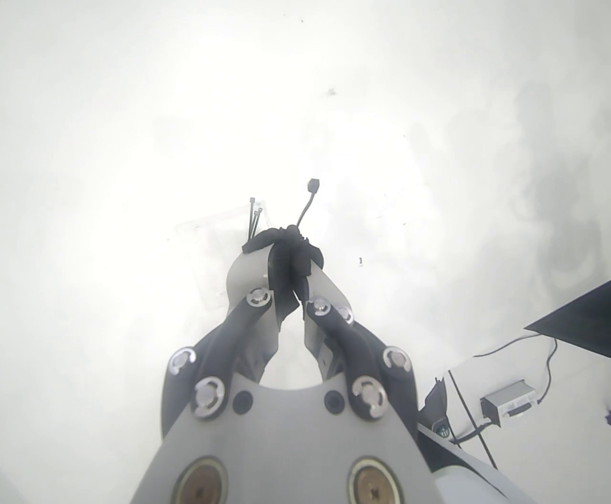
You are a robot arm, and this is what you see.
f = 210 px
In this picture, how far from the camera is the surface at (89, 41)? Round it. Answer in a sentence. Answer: The distance between the lens and the surface at (89, 41) is 9 inches.
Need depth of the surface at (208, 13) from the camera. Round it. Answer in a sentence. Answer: The surface at (208, 13) has a depth from the camera of 9 inches.
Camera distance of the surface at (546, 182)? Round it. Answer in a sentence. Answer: The estimated depth of the surface at (546, 182) from the camera is 12 inches.
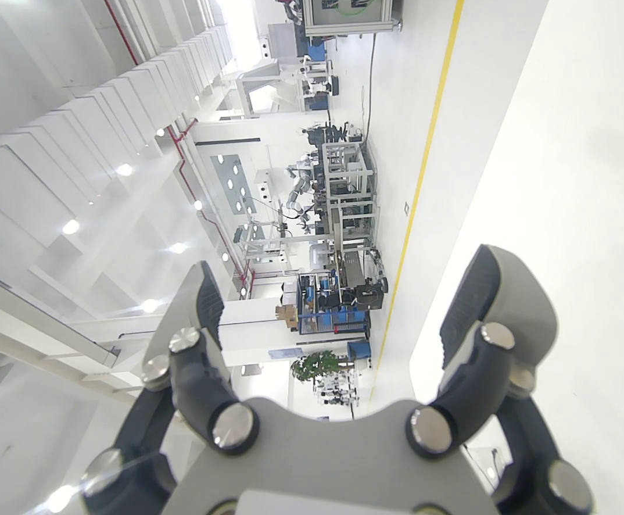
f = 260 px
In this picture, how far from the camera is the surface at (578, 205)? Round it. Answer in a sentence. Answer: The distance between the lens and the surface at (578, 205) is 8 inches.
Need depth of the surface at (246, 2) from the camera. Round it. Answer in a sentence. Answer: The surface at (246, 2) has a depth from the camera of 399 inches.
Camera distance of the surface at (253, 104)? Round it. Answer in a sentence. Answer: The estimated depth of the surface at (253, 104) from the camera is 462 inches.
